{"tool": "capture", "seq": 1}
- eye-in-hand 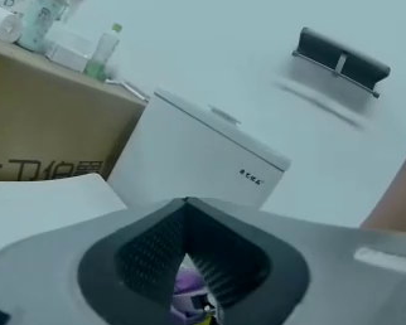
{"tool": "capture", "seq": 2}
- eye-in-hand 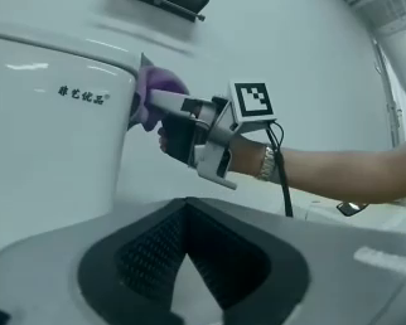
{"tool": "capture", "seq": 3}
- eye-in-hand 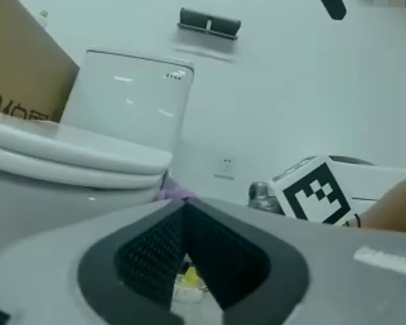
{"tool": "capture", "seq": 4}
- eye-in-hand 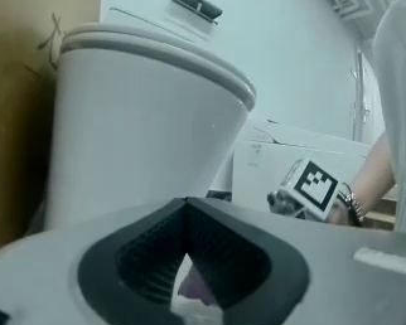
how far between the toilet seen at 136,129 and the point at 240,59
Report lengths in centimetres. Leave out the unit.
111.5
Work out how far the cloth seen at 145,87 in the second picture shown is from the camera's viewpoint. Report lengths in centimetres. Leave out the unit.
24.2
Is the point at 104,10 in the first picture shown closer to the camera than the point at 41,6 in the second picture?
Nope.
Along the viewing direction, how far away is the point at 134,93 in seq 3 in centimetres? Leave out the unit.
48.2
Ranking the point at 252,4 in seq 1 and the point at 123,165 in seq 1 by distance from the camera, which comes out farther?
point at 252,4 in seq 1
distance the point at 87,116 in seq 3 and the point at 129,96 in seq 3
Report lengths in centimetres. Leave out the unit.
13.4
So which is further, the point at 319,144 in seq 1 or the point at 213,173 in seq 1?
point at 319,144 in seq 1
